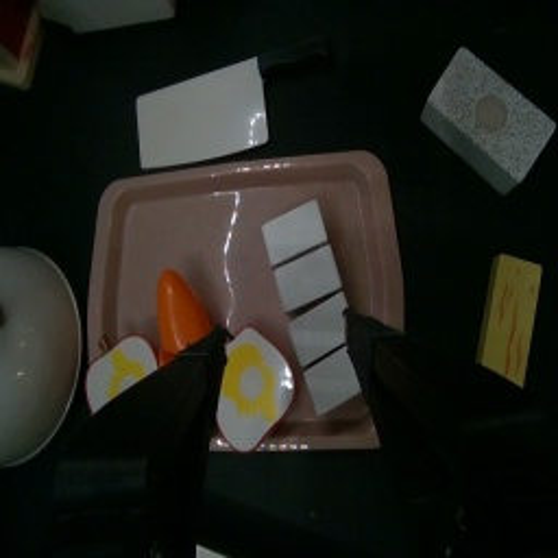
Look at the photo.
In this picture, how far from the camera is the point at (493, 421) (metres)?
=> 0.072
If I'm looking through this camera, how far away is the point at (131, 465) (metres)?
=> 0.070
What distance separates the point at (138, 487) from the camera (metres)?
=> 0.069
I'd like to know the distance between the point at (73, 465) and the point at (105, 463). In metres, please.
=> 0.007
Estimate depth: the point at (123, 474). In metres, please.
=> 0.069
